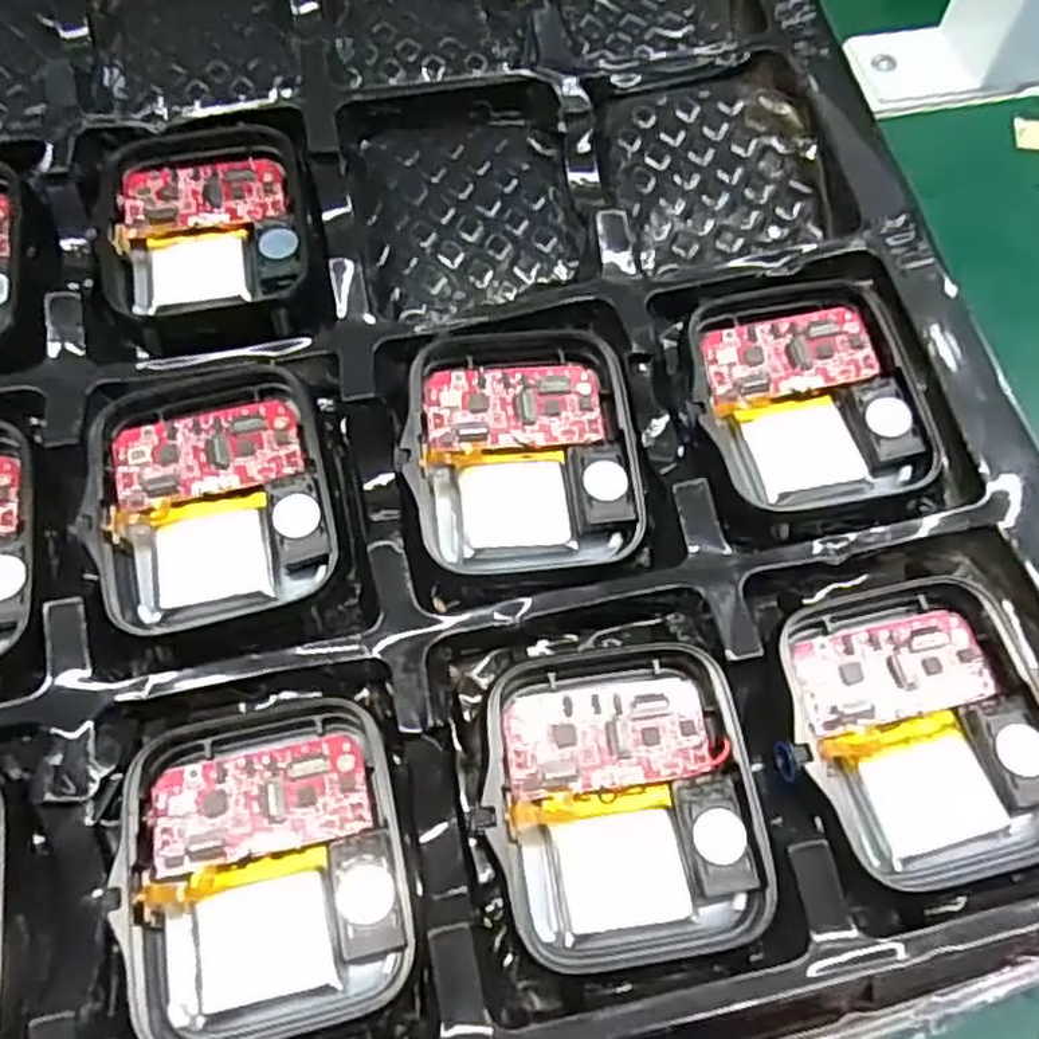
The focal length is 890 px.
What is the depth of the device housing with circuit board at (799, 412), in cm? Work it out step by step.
Endpoints: (693, 401), (925, 401)
Actual size ≈ 4.0 cm
Size in pixels = 925 - 693 = 232 px
Distance from the camera = focal length · actual size / size in pixels = 890 · 4.0 / 232 = 15.3 cm
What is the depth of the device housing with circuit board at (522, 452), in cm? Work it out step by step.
Endpoints: (398, 452), (637, 452)
Actual size ≈ 4.0 cm
Size in pixels = 637 - 398 = 239 px
Distance from the camera = focal length · actual size / size in pixels = 890 · 4.0 / 239 = 14.9 cm
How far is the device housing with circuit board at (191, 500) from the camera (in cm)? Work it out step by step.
Endpoints: (208, 370), (206, 625)
Actual size ≈ 4.2 cm
Size in pixels = √((208 - 206)² + (625 - 370)²) = 255 px
Distance from the camera = focal length · actual size / size in pixels = 890 · 4.2 / 255 = 14.7 cm
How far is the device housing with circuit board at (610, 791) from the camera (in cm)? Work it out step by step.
Endpoints: (627, 647), (627, 967)
Actual size ≈ 4.6 cm
Size in pixels = 967 - 647 = 320 px
Distance from the camera = focal length · actual size / size in pixels = 890 · 4.6 / 320 = 12.8 cm
